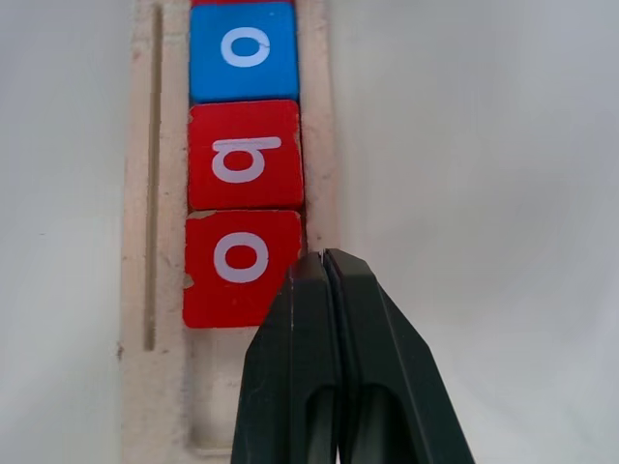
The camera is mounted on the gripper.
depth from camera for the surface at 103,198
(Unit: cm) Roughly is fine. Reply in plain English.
Measured from the camera, the surface at 103,198 is 12 centimeters away.
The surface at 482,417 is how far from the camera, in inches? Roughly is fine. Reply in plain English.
The distance from the camera to the surface at 482,417 is 4 inches.
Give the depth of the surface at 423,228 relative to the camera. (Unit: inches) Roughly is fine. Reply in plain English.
Looking through the camera, the surface at 423,228 is about 4 inches away.
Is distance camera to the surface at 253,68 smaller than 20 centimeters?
Yes.
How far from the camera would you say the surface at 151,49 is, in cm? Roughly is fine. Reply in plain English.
The camera is separated from the surface at 151,49 by 12 centimeters.
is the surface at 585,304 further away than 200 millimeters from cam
No.
